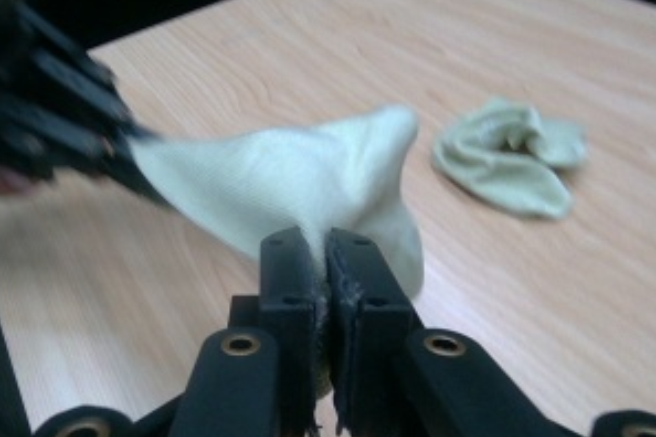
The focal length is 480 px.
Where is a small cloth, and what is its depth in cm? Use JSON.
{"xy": [502, 148], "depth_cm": 30.8}
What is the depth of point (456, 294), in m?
0.264
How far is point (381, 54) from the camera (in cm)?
43.0
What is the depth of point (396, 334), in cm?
7.6
